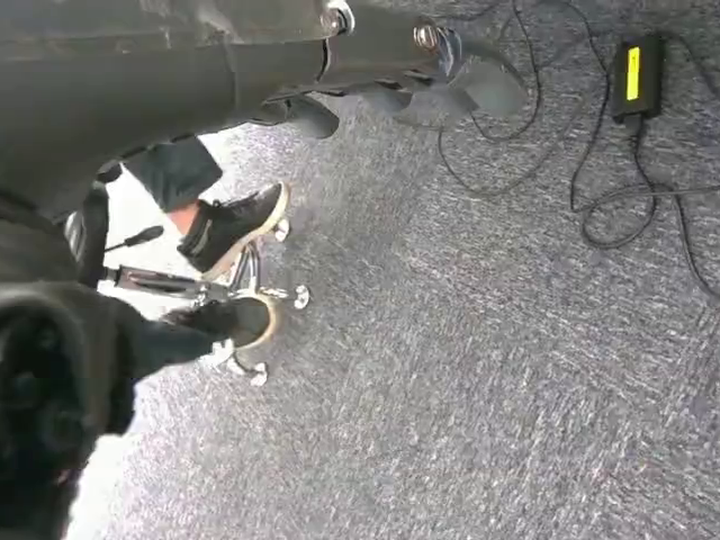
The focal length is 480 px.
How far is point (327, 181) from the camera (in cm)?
110.0
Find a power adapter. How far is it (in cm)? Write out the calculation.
Position in the image: (638, 61)
Edges: (613, 77), (660, 79)
Size in pixels = √((660 - 613)² + (79 - 77)²) = 47 px
Actual size ≈ 6.0 cm
Distance = focal length × actual size / size in pixels = 480 × 6.0 / 47 = 61.3 cm
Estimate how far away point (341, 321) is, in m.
0.959
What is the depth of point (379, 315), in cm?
89.2
